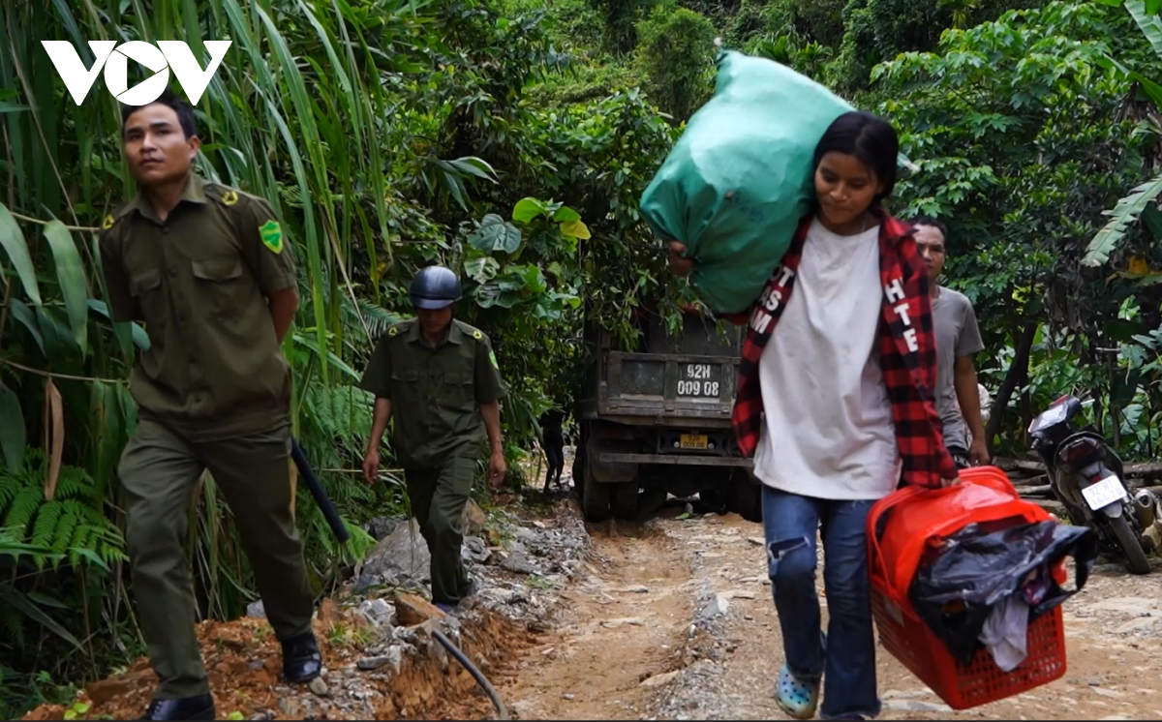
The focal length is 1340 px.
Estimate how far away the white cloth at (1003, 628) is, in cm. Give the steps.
Endpoints: (1010, 595), (1009, 672)
True size ≈ 19.1 cm
Apparent size = √((1010 − 1009)² + (672 − 595)²) = 77 px
Depth = focal length × true size ÷ apparent size = 1340 × 19.1 ÷ 77 = 332.4 cm
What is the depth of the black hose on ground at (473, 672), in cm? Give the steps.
Endpoints: (437, 630), (508, 719)
True size ≈ 42.2 cm
Apparent size = √((508 − 437)² + (719 − 630)²) = 114 px
Depth = focal length × true size ÷ apparent size = 1340 × 42.2 ÷ 114 = 496.0 cm
